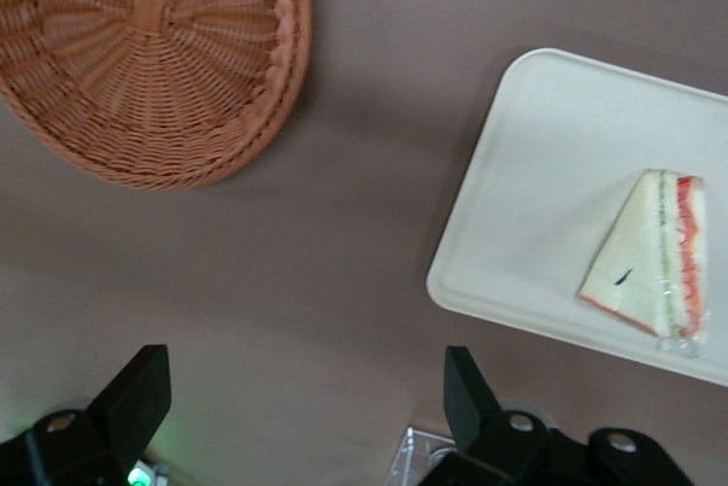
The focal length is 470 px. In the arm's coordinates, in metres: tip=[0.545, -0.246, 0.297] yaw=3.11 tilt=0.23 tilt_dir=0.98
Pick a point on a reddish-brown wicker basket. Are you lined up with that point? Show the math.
Reddish-brown wicker basket: at (140, 33)
Going straight down, the gripper lands at: (369, 147)
Offset right in the image ≈ -0.204 m
Offset up in the image ≈ 0.104 m
Image right, in the arm's axes = (cos(yaw), sin(yaw)) = (cos(3.11), sin(3.11)) = (-1.000, 0.032)
Image up, in the arm's axes = (-sin(yaw), cos(yaw)) = (-0.032, -1.000)
Move = offset right × image right + offset up × image up = -0.204 × (-1.000, 0.032) + 0.104 × (-0.032, -1.000) = (0.201, -0.111) m
New position = tip + move = (0.545, -0.246) + (0.201, -0.111) = (0.746, -0.357) m
Distance to move = √(0.201² + (-0.111)²) = 0.230 m
Lined up (within 0.02 m)? 0.230 ≥ 0.02, so no
